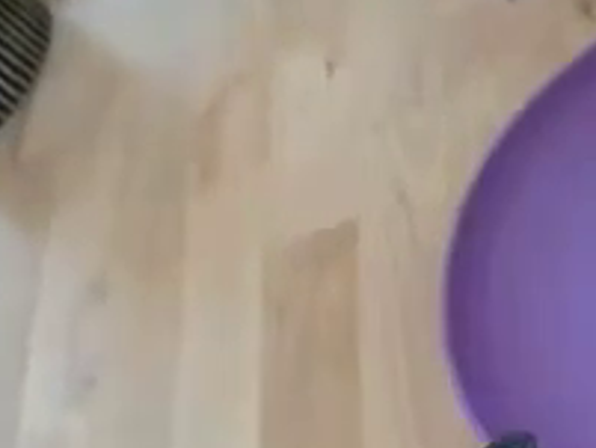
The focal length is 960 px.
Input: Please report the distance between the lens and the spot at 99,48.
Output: About 61.8 cm
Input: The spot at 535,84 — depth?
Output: About 39.7 cm
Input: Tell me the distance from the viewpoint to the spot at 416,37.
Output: About 45.5 cm
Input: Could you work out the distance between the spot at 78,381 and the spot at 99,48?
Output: About 22.3 cm
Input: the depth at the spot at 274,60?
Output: About 51.2 cm
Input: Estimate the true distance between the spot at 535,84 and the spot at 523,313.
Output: About 11.2 cm
